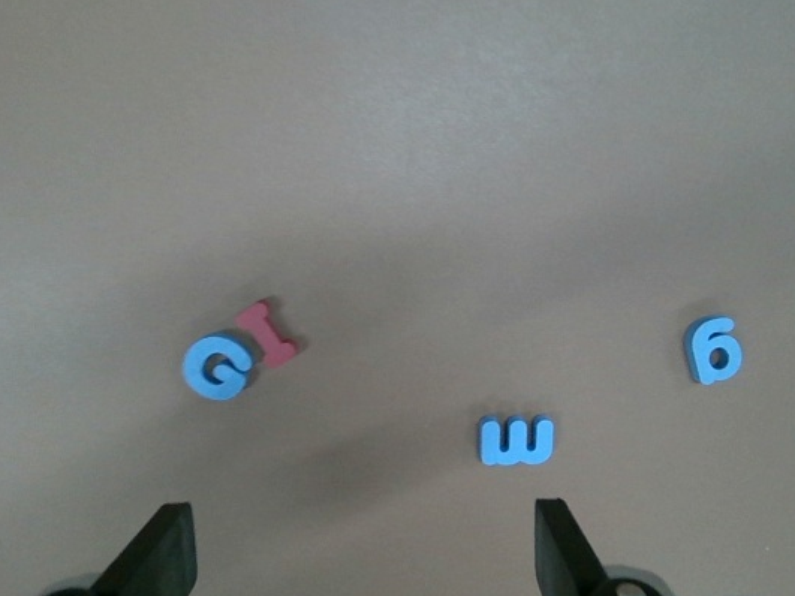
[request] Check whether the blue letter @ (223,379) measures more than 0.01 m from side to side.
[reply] yes
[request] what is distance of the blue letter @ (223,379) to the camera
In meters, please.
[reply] ~0.279 m
